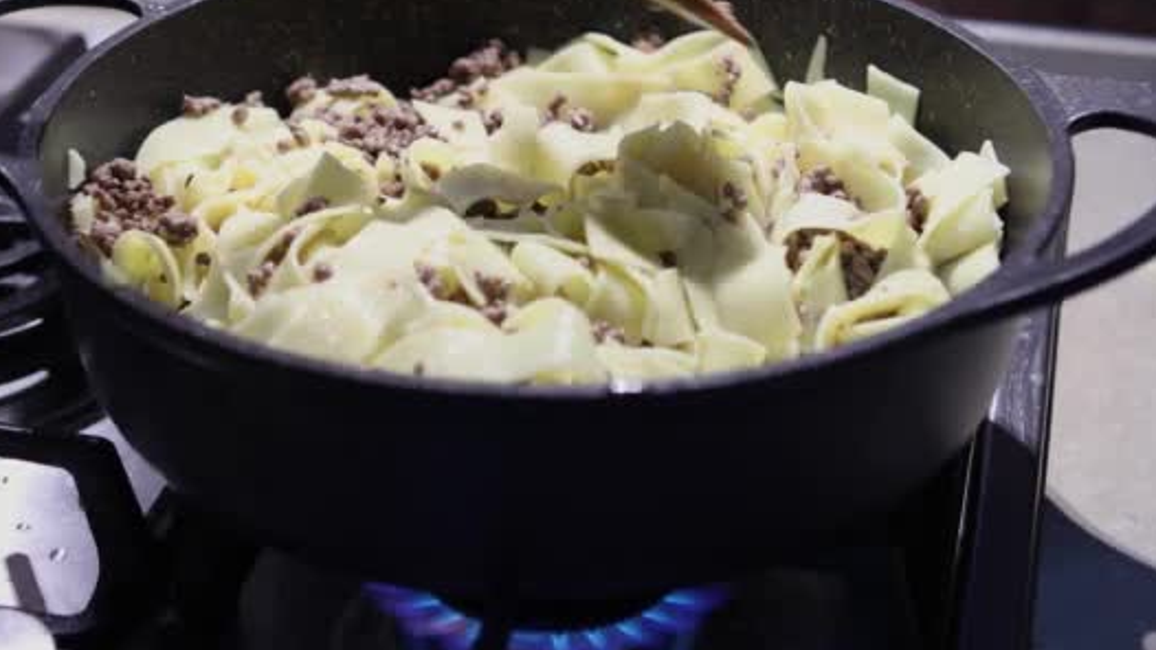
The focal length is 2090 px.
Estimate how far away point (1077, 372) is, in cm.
65.0
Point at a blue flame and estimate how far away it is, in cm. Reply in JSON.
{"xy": [550, 642], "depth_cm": 54.2}
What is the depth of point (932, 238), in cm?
56.6
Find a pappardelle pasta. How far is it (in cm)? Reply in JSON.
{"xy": [550, 216], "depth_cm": 57.2}
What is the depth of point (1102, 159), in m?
0.757
